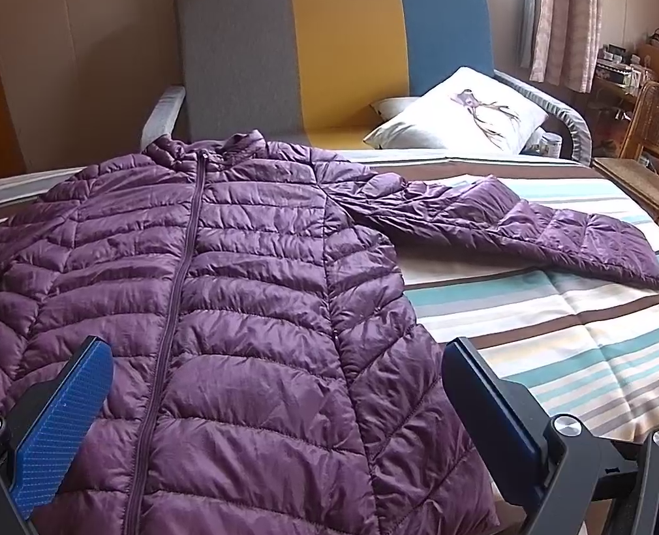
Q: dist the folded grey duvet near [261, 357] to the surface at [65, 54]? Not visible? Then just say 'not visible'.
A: not visible
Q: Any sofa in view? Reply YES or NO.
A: YES
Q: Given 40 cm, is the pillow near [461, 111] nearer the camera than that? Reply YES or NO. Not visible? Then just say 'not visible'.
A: NO
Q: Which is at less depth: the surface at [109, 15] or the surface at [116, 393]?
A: the surface at [116, 393]
